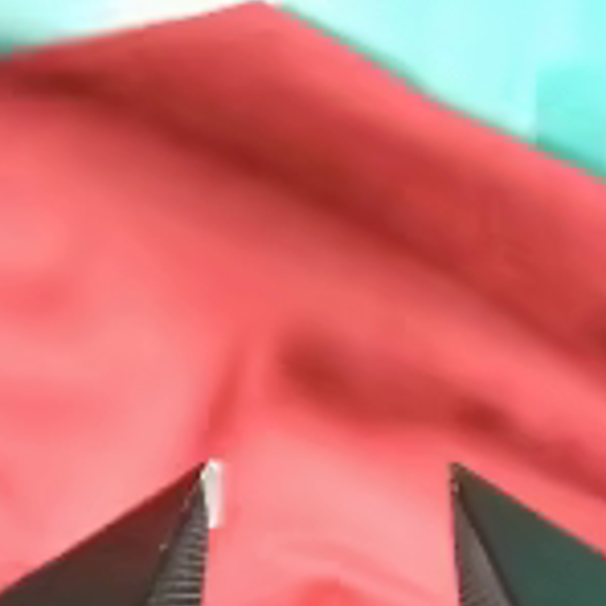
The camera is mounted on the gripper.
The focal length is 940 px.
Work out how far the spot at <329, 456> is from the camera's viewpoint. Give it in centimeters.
Approx. 27.4 centimeters
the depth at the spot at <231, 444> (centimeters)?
Approx. 27.8 centimeters
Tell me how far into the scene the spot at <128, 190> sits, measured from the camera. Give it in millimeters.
Approx. 273 millimeters
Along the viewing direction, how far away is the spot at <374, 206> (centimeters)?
Approx. 27.1 centimeters
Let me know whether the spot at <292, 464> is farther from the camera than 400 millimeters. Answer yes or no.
No
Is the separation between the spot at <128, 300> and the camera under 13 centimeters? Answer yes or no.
No
